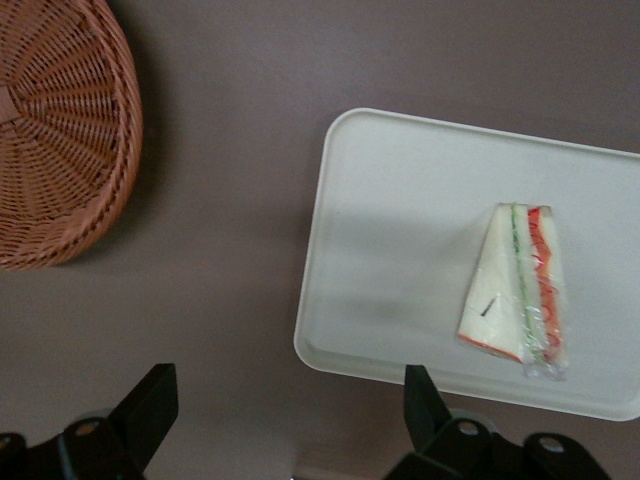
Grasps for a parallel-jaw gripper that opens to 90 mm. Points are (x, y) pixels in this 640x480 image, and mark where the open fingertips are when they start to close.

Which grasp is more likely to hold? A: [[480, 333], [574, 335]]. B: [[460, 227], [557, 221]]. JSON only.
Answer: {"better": "A", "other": "slips"}

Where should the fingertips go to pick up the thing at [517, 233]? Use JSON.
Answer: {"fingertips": [[475, 367], [575, 352]]}

